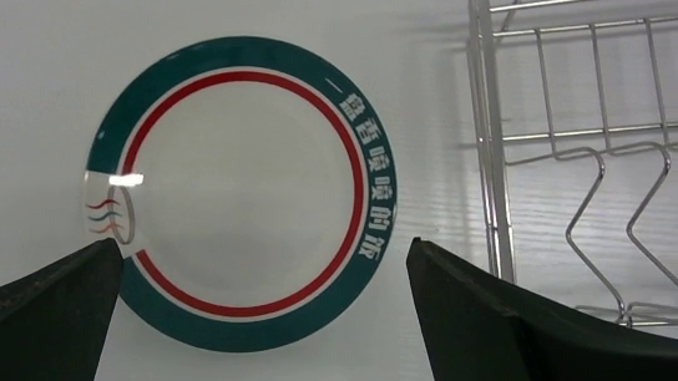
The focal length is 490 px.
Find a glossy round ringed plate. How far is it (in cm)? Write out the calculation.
Pixel: (242, 171)
Edges: (173, 53), (312, 332)
Span in the image = sqrt((312 - 173)^2 + (332 - 53)^2) = 312 px
Real span: about 19.8 cm
Depth = focal length * real span / span in the image = 490 * 19.8 / 312 = 31.1 cm
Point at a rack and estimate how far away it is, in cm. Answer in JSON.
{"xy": [593, 113], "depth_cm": 29.8}
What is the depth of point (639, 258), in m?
0.29
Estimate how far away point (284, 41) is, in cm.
30.9
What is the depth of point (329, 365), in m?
0.31
